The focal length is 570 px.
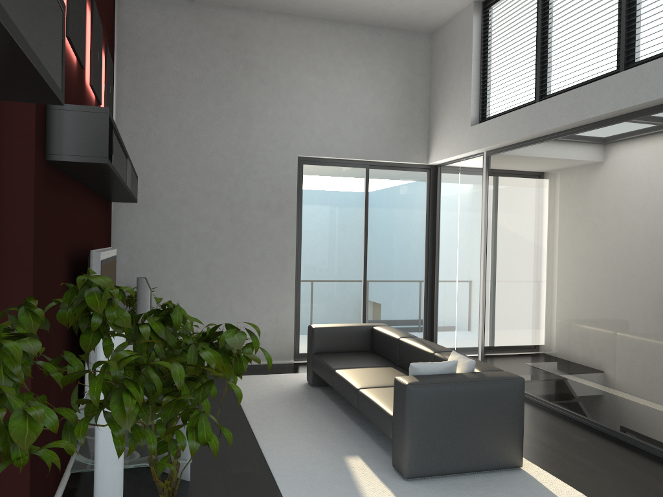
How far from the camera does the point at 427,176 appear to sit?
8.11 meters

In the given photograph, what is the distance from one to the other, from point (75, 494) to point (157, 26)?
17.8ft

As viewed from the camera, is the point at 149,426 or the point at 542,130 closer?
the point at 149,426

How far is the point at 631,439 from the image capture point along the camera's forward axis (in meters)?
4.63

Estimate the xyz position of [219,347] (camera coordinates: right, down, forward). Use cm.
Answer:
(-25, 22, 126)

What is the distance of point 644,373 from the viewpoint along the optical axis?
14.9 ft

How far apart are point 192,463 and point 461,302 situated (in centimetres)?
429

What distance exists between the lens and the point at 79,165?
318 cm

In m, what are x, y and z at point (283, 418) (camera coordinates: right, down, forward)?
(-0.43, 1.51, 5.10)

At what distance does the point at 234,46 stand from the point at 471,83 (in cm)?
297

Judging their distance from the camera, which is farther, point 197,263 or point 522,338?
point 197,263

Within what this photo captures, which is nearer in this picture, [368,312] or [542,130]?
[542,130]

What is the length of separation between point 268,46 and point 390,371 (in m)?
4.43

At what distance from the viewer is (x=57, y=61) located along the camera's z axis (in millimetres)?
1632

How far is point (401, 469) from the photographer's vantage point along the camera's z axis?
3832 millimetres

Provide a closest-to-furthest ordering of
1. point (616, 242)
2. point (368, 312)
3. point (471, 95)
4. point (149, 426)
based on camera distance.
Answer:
point (149, 426) < point (616, 242) < point (471, 95) < point (368, 312)

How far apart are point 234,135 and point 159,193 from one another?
1168mm

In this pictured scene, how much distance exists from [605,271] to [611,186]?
28.7 inches

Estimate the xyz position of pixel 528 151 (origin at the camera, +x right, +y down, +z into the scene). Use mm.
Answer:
(2064, -1024, 6032)

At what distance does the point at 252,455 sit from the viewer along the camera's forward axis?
422 centimetres

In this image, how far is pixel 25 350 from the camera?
1.14m

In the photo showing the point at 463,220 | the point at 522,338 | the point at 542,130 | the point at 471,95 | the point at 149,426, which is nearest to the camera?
the point at 149,426

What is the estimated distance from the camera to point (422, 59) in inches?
312
